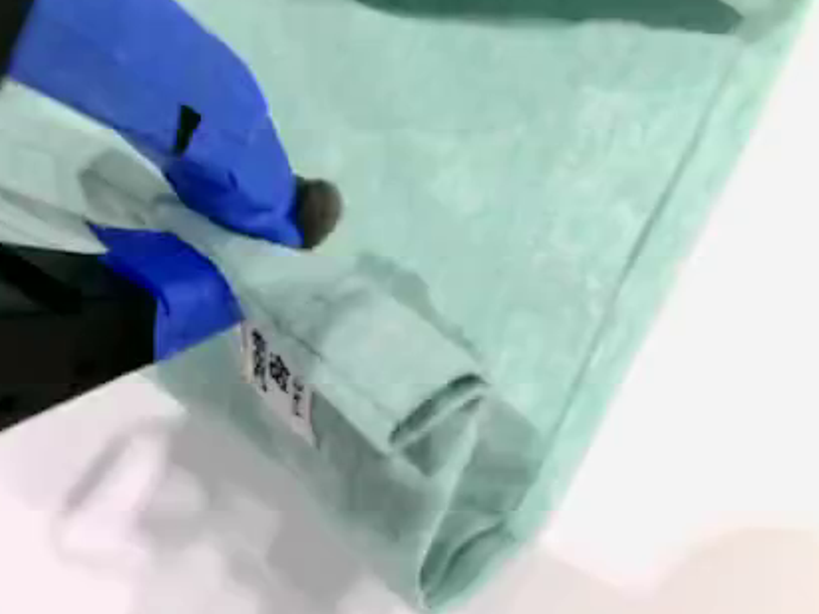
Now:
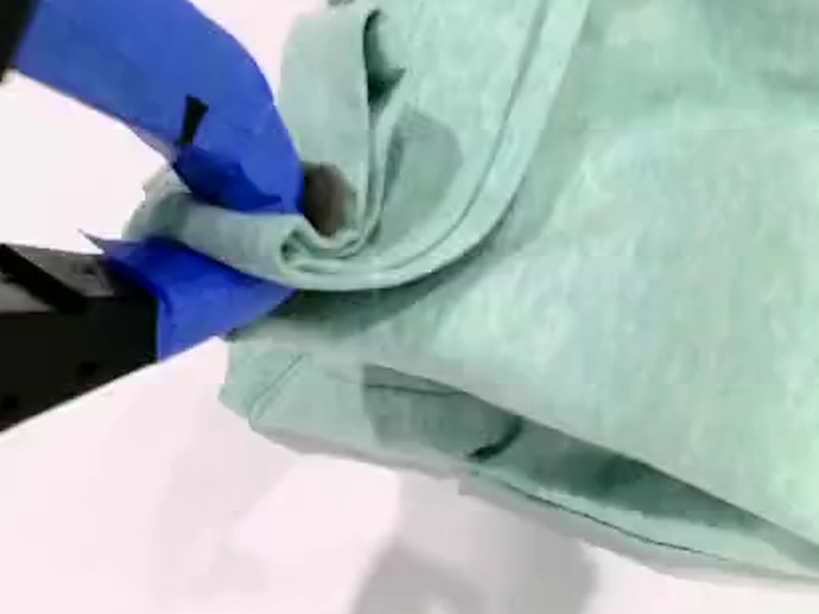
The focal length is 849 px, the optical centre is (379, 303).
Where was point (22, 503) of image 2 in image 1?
out of view
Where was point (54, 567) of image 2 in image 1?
out of view
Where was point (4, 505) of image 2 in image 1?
out of view
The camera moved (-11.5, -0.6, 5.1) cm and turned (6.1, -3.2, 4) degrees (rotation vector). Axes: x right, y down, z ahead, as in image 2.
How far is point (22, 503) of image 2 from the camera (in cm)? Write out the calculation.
Same point in image 1: out of view, so can't triangulate
Estimated depth ≈ 24.2 cm
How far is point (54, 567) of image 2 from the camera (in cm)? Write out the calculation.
Same point in image 1: out of view, so can't triangulate
Estimated depth ≈ 23.4 cm
